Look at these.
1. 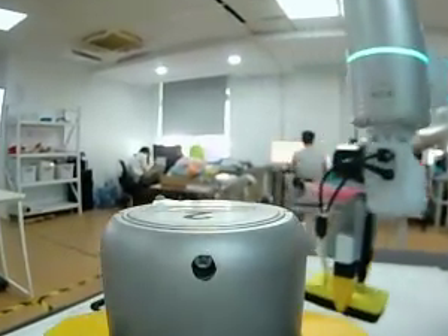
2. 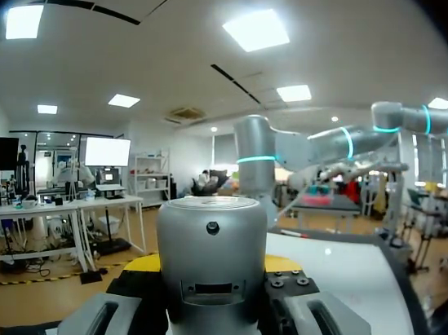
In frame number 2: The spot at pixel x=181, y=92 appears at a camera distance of 10 feet.
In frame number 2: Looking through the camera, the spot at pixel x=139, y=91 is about 9 feet away.
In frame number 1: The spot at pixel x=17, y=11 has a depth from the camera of 9 feet.
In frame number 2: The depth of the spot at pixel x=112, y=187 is 6 feet.
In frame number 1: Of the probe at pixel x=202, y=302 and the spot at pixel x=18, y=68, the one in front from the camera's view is the probe at pixel x=202, y=302.
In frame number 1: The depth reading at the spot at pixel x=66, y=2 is 9 feet.
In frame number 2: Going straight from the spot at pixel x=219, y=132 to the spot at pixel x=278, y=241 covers 18 feet.
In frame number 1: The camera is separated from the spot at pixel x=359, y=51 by 1 foot.
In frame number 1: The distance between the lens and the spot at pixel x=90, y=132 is 17 feet.
